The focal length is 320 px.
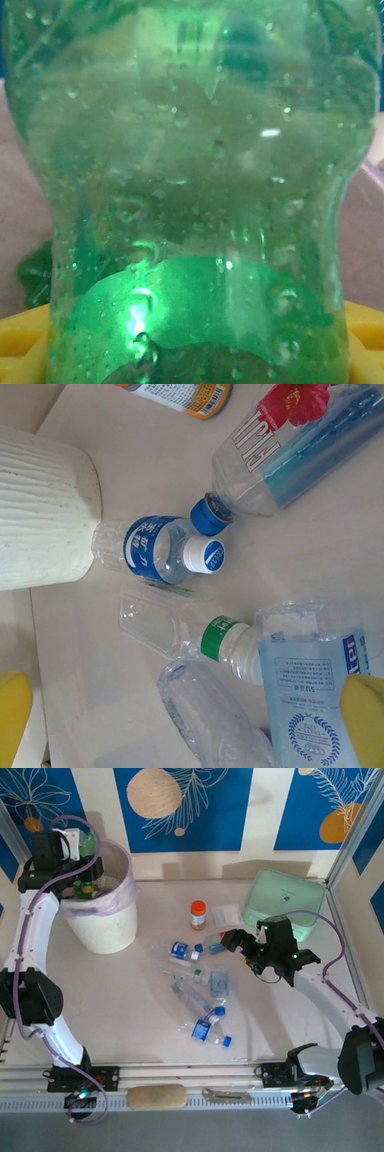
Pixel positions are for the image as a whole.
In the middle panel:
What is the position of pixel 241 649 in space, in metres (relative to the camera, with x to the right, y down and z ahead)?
(0.035, 0.053, 0.224)

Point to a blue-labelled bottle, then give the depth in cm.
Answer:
(156,549), 26.6 cm

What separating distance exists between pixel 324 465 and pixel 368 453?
27mm

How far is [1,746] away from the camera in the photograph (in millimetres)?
79

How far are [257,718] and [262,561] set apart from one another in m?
0.135

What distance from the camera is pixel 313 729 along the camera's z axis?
17.7 centimetres

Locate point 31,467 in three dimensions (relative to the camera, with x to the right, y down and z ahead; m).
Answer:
(-0.198, -0.133, 0.378)

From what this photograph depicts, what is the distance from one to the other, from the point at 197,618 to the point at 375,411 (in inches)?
7.05

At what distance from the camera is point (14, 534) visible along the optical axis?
1.197ft

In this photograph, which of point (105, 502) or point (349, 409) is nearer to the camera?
point (349, 409)

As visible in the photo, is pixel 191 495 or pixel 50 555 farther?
pixel 50 555

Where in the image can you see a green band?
(220, 639)

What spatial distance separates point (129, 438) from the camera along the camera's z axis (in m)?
0.391

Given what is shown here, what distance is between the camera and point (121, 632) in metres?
0.427

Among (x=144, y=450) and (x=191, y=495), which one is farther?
(x=144, y=450)

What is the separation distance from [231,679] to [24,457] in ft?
1.157

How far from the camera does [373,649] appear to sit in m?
0.205

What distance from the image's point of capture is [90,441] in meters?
0.464

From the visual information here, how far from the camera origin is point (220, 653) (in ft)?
0.773
